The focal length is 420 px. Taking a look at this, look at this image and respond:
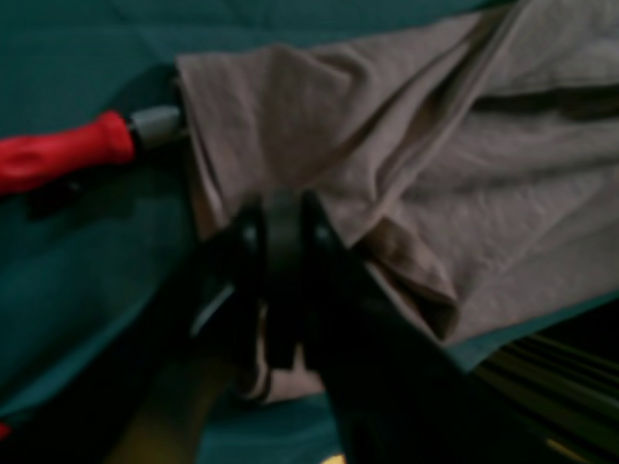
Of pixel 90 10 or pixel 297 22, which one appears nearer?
pixel 90 10

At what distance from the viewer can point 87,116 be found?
135 millimetres

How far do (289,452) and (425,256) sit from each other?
98 millimetres

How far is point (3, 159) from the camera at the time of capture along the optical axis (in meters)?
0.118

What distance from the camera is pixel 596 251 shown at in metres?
0.260

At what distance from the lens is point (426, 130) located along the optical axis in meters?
0.177

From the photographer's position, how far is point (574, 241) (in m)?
0.251

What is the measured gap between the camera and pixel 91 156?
13.1cm

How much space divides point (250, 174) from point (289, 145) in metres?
0.017

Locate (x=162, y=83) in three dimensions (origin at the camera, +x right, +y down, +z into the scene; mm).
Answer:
(-52, -52, 144)

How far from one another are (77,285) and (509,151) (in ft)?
0.675

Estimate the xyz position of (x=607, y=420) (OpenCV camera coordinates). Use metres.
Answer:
(0.211, 0.135, 0.303)

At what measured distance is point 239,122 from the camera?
0.479 ft

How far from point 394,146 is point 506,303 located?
0.389 ft

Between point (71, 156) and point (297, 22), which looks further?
point (297, 22)

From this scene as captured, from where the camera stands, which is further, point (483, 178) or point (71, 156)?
point (483, 178)

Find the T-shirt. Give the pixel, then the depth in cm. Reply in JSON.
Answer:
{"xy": [470, 170], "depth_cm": 20.4}

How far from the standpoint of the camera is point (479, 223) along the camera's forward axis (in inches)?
8.35
